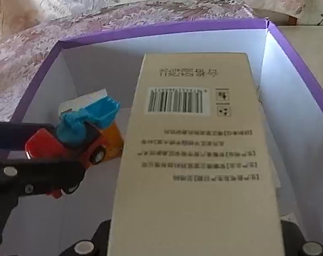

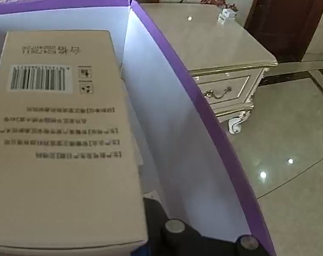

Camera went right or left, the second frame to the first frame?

Left.

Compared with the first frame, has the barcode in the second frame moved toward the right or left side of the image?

Left.

